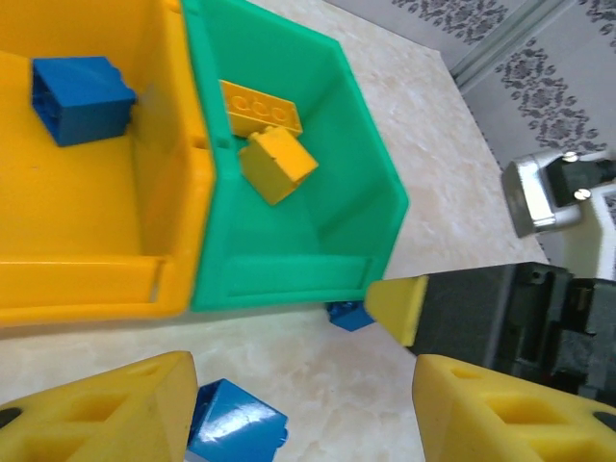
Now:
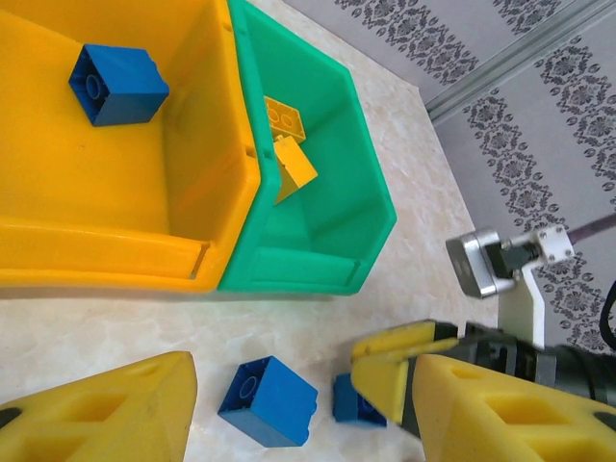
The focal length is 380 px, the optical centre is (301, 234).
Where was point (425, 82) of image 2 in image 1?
[447, 43]
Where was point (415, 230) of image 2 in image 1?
[437, 211]
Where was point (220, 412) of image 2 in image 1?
hidden
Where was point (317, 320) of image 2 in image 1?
[304, 327]
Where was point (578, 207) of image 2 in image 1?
out of view
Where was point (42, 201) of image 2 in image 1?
out of view
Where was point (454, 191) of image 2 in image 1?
[489, 161]
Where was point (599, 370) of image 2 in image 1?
out of view
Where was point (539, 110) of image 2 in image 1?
[588, 54]
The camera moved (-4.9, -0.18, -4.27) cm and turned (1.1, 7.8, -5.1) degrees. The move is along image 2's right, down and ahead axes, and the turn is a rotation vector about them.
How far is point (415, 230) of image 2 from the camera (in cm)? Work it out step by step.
Match in image 1: (437, 211)
Lens distortion: small
With the camera's turn undone = (437, 211) rotated by (-1.1, -7.8, 5.1) degrees = (382, 229)
Disparity in x = 382 - 415 = -33 px
Pixels from centre = 382 - 301 = 81 px
Depth = (focal length * move right - pixels from centre * move ahead) / disparity = (380 * (-4.9) - 81 * (-4.27)) / (-33) = (-1862 - (-345.87)) / (-33) = -1516.13 / (-33) = 45.9 cm
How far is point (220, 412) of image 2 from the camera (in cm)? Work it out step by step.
Match in image 1: hidden, so can't triangulate
Depth ~ 20.4 cm
